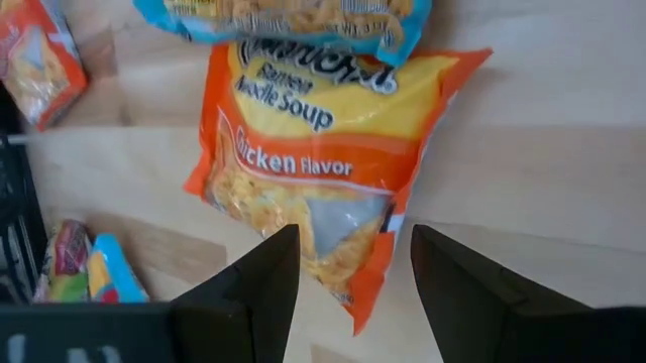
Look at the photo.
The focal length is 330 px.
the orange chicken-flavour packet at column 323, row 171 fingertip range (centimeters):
3.5
